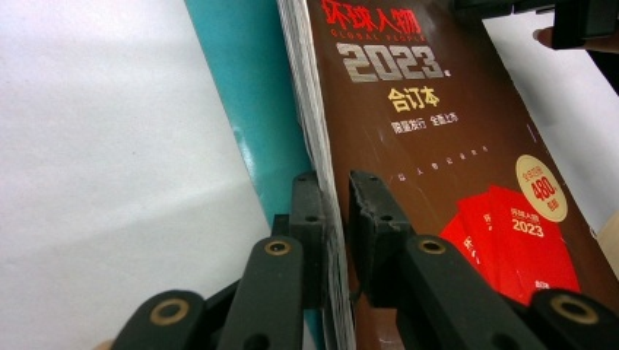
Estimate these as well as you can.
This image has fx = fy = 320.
The spot at (288,40) has a depth from the camera of 4.2 inches.
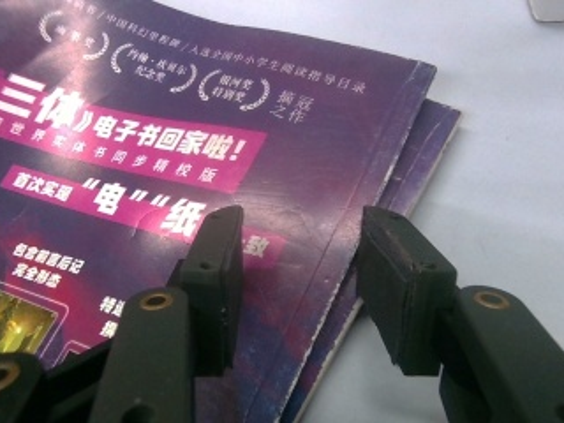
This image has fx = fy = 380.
The spot at (388,233) has a depth from the camera of 3.2 inches.
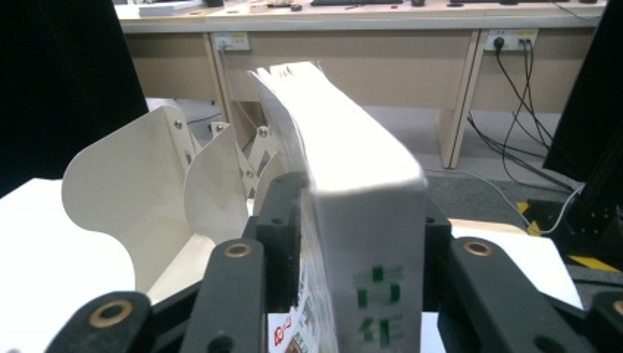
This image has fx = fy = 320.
The spot at (243,53) has a depth from the camera of 60.0 inches.
